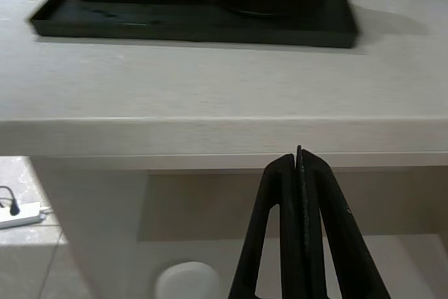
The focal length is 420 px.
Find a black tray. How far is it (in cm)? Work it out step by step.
Position in the image: (68, 16)
Opposite edges: (40, 7), (354, 19)
Size in the image = sqrt((354 - 40)^2 + (19 - 7)^2) = 314 px
Real size: about 34.9 cm
Depth = focal length * real size / size in the image = 420 * 34.9 / 314 = 46.7 cm
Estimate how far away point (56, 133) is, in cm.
34.1
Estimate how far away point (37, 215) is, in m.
1.367
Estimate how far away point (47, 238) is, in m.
1.313
